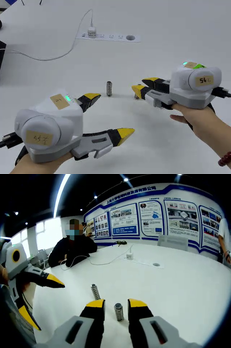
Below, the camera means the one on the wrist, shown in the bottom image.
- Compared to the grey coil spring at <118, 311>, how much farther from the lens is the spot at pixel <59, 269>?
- Approx. 31.9 centimetres
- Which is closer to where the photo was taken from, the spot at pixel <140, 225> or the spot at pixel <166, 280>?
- The spot at pixel <166, 280>
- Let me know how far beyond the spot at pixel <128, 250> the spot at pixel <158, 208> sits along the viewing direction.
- Approx. 70.3 centimetres
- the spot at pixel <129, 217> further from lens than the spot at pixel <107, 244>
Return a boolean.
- False
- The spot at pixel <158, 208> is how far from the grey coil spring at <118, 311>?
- Approx. 224.1 centimetres
